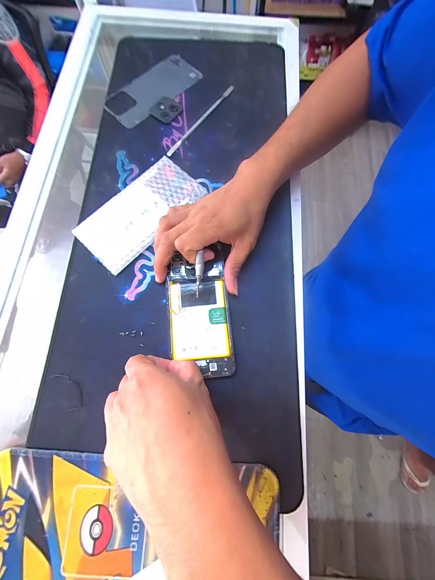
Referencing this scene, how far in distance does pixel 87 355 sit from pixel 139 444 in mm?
155

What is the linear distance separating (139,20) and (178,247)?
0.449 metres

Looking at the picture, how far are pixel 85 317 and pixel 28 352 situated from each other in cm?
129.7

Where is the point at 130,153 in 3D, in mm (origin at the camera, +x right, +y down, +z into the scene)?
(-130, -204, 334)

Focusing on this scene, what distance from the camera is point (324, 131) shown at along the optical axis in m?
0.280

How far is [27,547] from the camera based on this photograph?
0.713 ft

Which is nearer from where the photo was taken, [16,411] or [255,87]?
[255,87]

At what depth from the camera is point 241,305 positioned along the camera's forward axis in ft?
0.924

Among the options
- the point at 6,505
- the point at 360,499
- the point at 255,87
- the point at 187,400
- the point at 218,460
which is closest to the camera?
the point at 218,460

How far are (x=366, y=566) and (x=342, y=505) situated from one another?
0.249 metres

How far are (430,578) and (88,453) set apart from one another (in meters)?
1.766

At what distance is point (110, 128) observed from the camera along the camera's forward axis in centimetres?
33.7

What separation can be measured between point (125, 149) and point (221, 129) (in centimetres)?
15.1

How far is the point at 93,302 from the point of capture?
27.9 centimetres

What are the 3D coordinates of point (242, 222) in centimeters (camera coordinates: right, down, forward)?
(2.9, -7.8, 25.7)

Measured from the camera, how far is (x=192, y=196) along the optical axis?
1.026 feet

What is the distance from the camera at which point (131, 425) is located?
0.158 m

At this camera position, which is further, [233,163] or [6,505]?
[233,163]

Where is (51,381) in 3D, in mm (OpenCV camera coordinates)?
(-188, 104, 254)

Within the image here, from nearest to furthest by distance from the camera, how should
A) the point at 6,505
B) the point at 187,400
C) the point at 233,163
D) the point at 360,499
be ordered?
the point at 187,400 → the point at 6,505 → the point at 233,163 → the point at 360,499

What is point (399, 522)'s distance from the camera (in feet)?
3.554

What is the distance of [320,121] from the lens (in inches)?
10.85

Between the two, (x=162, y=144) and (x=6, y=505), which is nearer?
(x=6, y=505)
